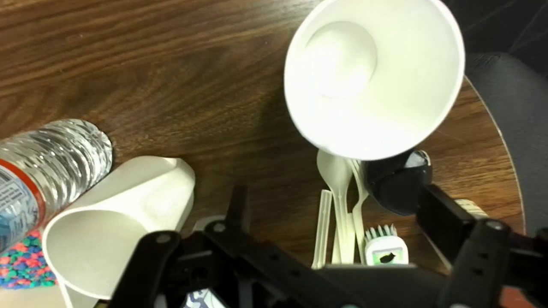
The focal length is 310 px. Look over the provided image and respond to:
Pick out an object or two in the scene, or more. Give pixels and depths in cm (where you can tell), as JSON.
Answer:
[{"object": "striped bowl", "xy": [203, 299]}, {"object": "white cup", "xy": [375, 78], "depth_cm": 25.6}]

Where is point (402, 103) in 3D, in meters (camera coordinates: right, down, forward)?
(0.082, -0.034, 0.204)

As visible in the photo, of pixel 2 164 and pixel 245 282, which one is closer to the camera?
pixel 245 282

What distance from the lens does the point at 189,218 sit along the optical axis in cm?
32.5

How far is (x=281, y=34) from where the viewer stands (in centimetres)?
25.5

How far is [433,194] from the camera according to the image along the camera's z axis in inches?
5.71

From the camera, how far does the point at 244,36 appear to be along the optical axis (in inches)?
10.10

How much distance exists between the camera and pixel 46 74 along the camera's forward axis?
27.4 centimetres

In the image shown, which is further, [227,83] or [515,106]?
[515,106]

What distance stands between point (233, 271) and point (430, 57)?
0.164 m

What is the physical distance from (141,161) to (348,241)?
21.2cm

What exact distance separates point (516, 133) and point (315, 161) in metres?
0.854

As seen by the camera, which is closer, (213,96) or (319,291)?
(319,291)

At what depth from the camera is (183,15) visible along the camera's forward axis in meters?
0.252

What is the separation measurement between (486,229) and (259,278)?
3.35 inches

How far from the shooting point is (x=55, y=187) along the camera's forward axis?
223mm

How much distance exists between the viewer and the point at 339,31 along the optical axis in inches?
9.79

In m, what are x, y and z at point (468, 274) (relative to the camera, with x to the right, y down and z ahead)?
(0.051, 0.032, 0.084)
